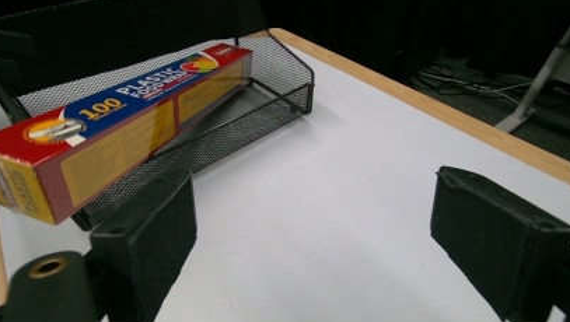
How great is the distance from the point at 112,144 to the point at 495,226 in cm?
25.9

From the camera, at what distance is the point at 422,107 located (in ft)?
1.596

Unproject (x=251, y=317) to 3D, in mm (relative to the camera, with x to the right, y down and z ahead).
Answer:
(-27, 128, 248)

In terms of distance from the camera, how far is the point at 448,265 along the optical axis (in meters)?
0.280

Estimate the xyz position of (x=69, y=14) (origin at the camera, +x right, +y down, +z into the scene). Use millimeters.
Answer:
(-248, -169, 351)

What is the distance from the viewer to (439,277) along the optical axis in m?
0.272

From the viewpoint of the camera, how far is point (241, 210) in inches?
12.77

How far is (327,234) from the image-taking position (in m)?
0.304

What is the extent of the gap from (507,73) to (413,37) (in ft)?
2.527

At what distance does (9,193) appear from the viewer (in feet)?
0.692

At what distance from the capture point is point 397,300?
258mm

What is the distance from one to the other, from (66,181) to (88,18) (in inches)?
9.55

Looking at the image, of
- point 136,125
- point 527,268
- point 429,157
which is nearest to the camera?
point 527,268

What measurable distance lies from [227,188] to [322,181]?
0.360ft

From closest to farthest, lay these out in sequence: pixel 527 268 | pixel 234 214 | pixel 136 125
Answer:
1. pixel 527 268
2. pixel 136 125
3. pixel 234 214

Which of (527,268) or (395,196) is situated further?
(395,196)

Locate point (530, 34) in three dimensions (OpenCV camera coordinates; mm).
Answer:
(1304, -675, 1597)

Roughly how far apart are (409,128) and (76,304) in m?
0.436

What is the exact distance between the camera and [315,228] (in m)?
0.309

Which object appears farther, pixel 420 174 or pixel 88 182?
pixel 420 174

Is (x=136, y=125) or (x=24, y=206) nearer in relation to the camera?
(x=24, y=206)

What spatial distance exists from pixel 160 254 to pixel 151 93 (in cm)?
25.7

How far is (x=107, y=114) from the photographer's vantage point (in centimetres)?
25.2
